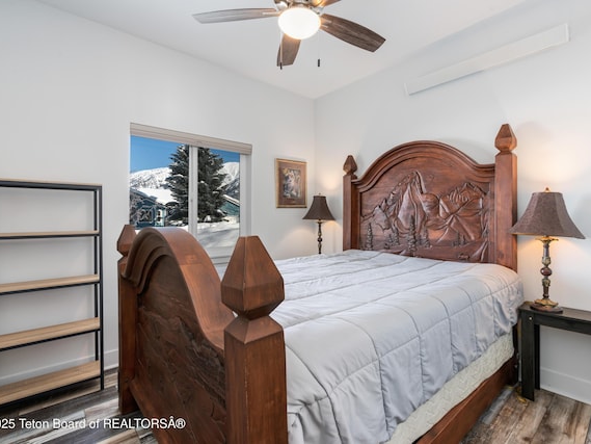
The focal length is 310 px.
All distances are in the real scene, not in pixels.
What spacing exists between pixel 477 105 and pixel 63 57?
3276 mm

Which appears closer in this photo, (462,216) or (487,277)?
(487,277)

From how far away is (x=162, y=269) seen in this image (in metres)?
1.36

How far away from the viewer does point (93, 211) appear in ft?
8.40

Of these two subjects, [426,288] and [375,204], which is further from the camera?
[375,204]

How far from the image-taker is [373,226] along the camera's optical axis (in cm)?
325

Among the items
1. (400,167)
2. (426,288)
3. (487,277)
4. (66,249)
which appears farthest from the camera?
(400,167)

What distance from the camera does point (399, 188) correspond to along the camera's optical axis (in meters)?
3.02

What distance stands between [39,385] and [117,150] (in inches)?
69.5

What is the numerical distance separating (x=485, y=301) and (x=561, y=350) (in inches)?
38.8

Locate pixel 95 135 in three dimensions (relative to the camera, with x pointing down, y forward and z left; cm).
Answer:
(-69, 257, 159)

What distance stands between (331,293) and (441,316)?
20.6 inches

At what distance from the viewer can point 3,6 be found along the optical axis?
87.8 inches

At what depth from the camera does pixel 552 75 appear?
214 cm

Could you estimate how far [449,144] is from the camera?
2.74 m

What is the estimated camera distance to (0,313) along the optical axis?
223 centimetres

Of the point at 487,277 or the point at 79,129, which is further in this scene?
the point at 79,129

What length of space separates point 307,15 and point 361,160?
6.75 feet

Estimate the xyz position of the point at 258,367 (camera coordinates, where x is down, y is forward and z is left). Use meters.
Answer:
(0.32, 0.70, 0.08)

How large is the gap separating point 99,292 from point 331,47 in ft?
9.30

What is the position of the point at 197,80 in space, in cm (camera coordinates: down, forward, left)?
(-139, 311, 95)

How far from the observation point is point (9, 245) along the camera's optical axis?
2.26 metres

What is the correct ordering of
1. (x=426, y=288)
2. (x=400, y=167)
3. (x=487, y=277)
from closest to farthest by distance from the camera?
(x=426, y=288), (x=487, y=277), (x=400, y=167)
